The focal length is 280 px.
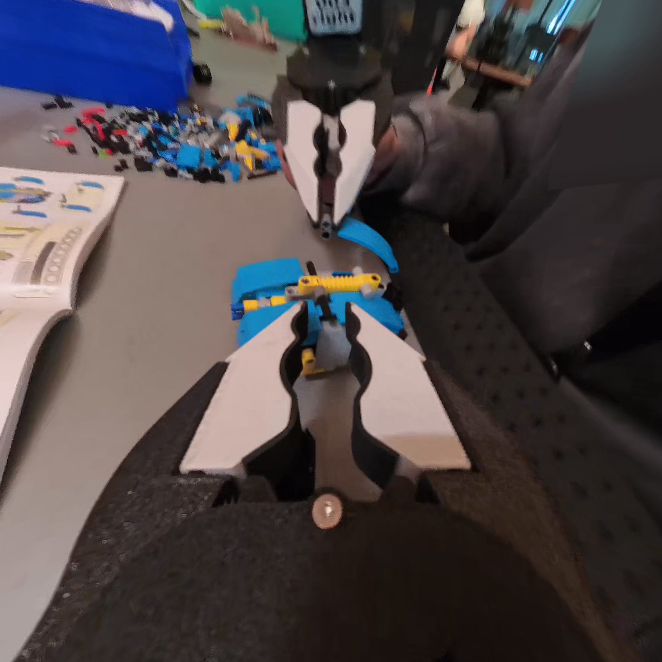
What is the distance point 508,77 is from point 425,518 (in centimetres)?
343.7

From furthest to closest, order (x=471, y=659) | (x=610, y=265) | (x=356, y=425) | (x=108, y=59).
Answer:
(x=108, y=59) > (x=610, y=265) > (x=356, y=425) > (x=471, y=659)

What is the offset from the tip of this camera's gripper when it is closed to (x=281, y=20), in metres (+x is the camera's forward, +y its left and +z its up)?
(0.886, 0.185, 1.148)

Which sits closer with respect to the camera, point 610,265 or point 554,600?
point 554,600

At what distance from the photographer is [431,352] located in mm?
234

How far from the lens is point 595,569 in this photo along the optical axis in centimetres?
14.6

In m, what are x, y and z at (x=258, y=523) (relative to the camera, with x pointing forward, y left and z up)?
(0.050, 0.013, -0.034)

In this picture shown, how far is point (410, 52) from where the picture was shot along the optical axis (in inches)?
42.85

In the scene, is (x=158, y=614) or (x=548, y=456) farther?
(x=548, y=456)

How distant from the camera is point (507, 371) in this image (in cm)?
22.1

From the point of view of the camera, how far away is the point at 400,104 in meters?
0.299

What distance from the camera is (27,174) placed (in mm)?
270

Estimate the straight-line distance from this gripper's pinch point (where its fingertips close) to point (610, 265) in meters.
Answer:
0.217

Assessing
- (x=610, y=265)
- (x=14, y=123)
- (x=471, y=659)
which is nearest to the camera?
(x=471, y=659)

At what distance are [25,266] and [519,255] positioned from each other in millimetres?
396

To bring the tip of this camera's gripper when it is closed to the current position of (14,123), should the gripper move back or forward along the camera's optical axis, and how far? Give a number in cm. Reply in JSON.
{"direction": "forward", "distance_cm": 17.0}

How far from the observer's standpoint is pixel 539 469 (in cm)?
17.5

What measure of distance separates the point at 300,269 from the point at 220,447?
5.50 inches

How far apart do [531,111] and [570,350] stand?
24.8 centimetres

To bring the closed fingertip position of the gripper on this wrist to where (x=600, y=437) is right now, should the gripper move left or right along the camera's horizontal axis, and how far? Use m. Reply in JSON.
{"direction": "right", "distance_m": 0.202}

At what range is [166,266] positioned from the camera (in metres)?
0.240

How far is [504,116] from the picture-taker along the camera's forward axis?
306 millimetres

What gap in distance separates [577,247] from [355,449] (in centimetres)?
25.8

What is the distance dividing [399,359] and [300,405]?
4.40 inches

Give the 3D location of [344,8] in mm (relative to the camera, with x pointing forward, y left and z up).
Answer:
(196, -10, 227)

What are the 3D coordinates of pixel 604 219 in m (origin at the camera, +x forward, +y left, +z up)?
(0.209, -0.206, 0.084)

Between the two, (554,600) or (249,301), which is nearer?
(554,600)
